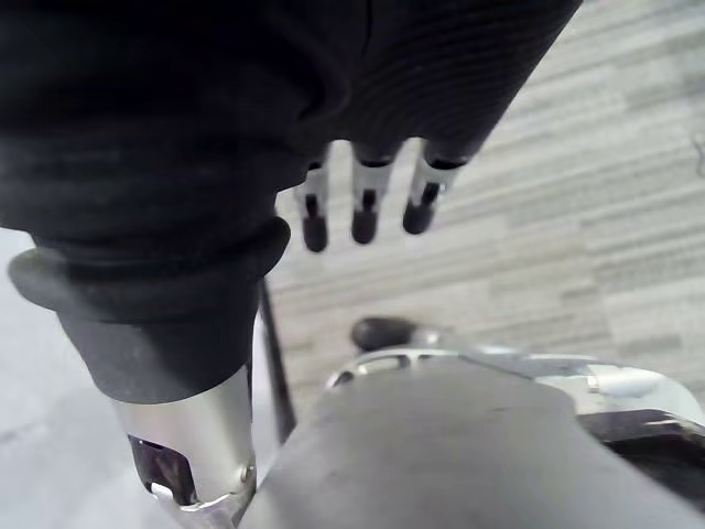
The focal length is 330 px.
**What's the distance to the point at (x=293, y=381) from the camera position? A rough figure will do.**
66 centimetres.

**Work out how far the point at (x=502, y=505) is from the point at (x=242, y=401). A rough figure will do.**
My estimate is 8 centimetres.

**How far into the scene is the point at (x=502, y=505), counting from the camera? A rough figure will do.**
It's about 9 centimetres away.

**Is the point at (x=624, y=342) less than 130 centimetres out from the lens? (Y/N)**
Y

**If I drew a straight line from the point at (x=293, y=381) to the point at (x=464, y=308), how long would it be? A rough figure will do.**
About 36 centimetres, straight-line.

**Need depth of the point at (x=242, y=401) from the camera. A rough figure will do.**
8 centimetres, roughly.

**Please tell me the depth of the point at (x=659, y=482) as seen from the camera. A rough figure will do.**
12 centimetres, roughly.

**How far away from the viewer does the point at (x=573, y=293) sit? A rough figure will do.**
About 56 centimetres from the camera.

